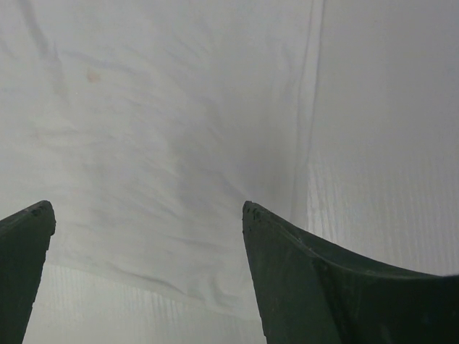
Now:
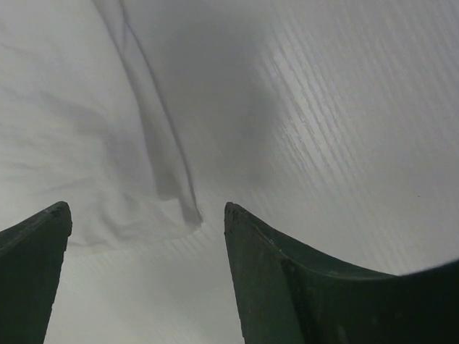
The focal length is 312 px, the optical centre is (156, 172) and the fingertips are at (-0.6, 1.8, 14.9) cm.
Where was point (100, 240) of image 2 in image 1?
[200, 296]
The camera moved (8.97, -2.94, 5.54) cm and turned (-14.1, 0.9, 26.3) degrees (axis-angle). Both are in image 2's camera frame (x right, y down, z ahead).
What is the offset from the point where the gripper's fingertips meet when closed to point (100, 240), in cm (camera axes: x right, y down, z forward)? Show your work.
In image 1: (200, 296)
Lens distortion: small
With the camera's turn undone = (200, 296) rotated by (14.1, -0.9, -26.3) degrees = (224, 187)
Shift in x = 224 − 100 = 124 px
Pixels from centre = 224 − 156 = 68 px
Depth = (focal length × move right − pixels from centre × move ahead) / shift = (312 × 8.97 − 68 × 5.54) / 124 = (2798.64 − 376.72) / 124 = 2421.92 / 124 = 19.5 cm
Right of the camera = (x − centre x) × depth / focal length = (100 − 156) × 19.5 / 312 = -3.5 cm
Down from the camera = (y − centre y) × depth / focal length = (240 − 172) × 19.5 / 312 = 4.2 cm
From the fingertips = (right, down, depth) − fingertips = (-3.5, 4.2, 19.5) − (-0.6, 1.8, 14.9) = (-2.9, 2.4, 4.6) cm
Between the fingers? no
